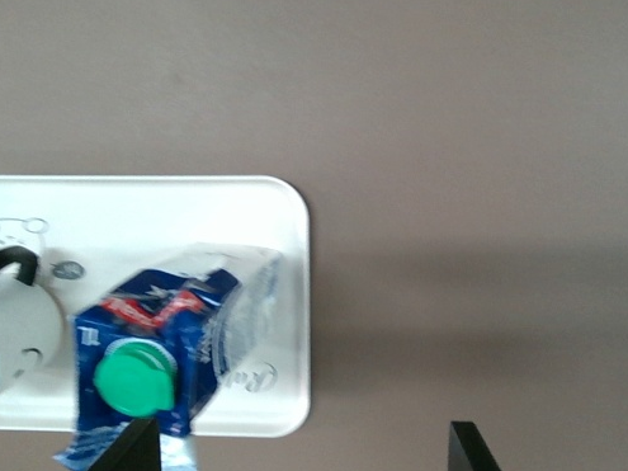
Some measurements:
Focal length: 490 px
Q1. does point (322, 98) exceed 90 cm in distance from the camera
Return a boolean.
A1. False

Q2. Estimate the camera's range to point (241, 389). (in centimetres)
A2. About 42.1 cm.

Q3. Compute the depth of point (67, 20) in camera coordinates. (in centimetres)
A3. About 39.0 cm.

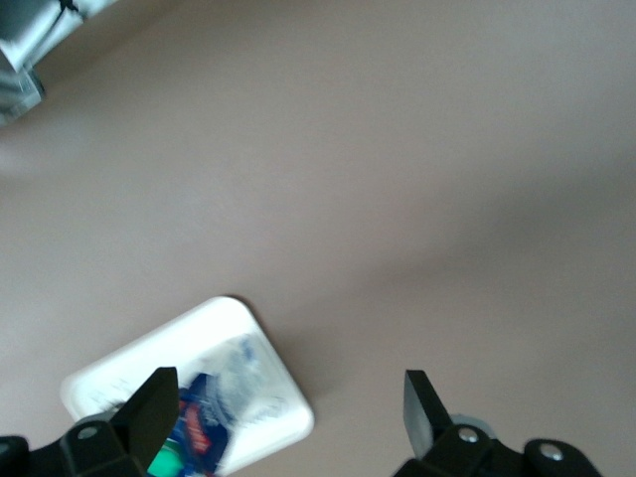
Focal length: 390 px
Q4. does point (356, 91) exceed 80 cm in distance from the camera
Return a boolean.
A4. False

Q5. Estimate the camera's range to point (426, 252). (in centimetres)
A5. About 46.9 cm.

Q6. Compute the depth of point (455, 134) in camera coordinates. (in centimetres)
A6. About 44.4 cm.

